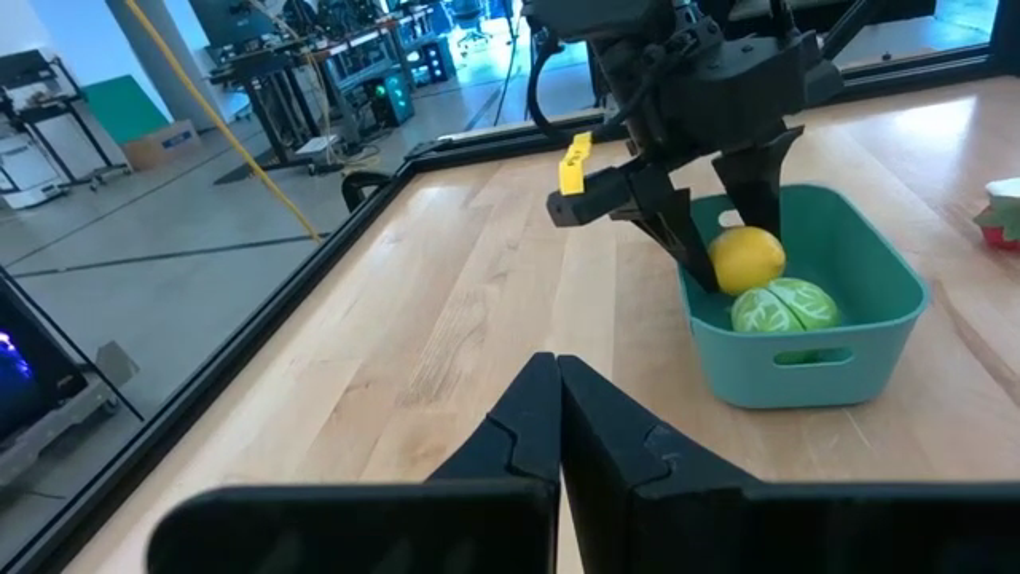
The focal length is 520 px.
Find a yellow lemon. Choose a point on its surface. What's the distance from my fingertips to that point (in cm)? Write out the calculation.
Where the fingertips would meet: at (562, 382), depth ≈ 11.0 cm
Yellow lemon: at (748, 257), depth ≈ 29.9 cm
Forward = object depth − fingertip depth = 29.9 − 11.0 = 18.9 cm
Right of the fingertips ≈ 12.6 cm
Down from the fingertips ≈ -3.9 cm
Distance = √(forward² + right² + down²) = √(18.9² + 12.6² + (-3.9)²) = 23.0 cm
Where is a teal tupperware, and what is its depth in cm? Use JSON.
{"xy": [813, 367], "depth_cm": 24.2}
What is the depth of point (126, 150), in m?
4.86
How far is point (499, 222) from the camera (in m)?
0.54
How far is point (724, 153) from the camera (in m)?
0.32
